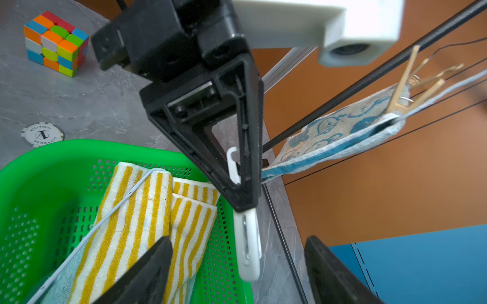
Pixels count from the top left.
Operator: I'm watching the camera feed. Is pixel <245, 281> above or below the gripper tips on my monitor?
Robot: below
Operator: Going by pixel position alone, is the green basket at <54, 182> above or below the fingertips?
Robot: above
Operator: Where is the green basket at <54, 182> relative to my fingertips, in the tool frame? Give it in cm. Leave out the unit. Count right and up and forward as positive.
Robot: (-20.7, -2.9, 9.1)
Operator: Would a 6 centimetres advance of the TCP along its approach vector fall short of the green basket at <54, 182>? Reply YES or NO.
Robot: YES
